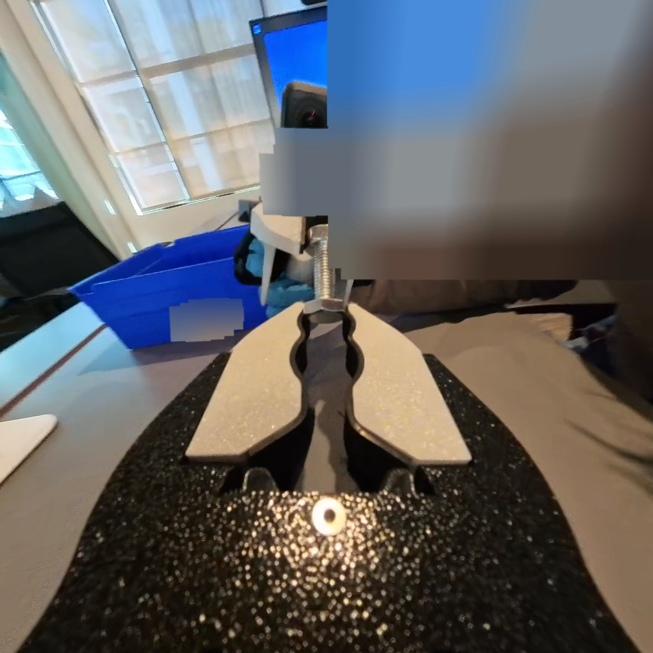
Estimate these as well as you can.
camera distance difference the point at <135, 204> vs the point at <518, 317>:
3.4 m.
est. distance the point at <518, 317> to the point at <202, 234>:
0.5 m.
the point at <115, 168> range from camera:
3.5 m.
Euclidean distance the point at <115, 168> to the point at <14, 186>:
1.3 m.
